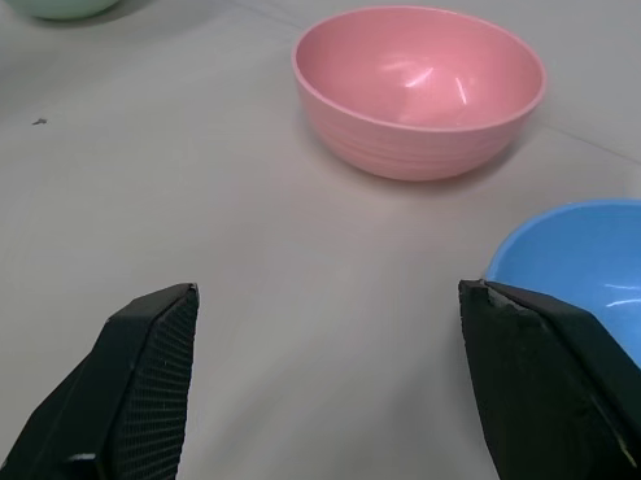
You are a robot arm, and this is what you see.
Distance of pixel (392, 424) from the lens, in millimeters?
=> 190
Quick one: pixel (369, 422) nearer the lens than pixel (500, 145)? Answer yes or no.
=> yes
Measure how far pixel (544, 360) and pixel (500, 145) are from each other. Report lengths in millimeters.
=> 211
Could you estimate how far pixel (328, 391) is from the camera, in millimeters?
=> 198
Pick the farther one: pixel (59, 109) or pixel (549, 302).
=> pixel (59, 109)
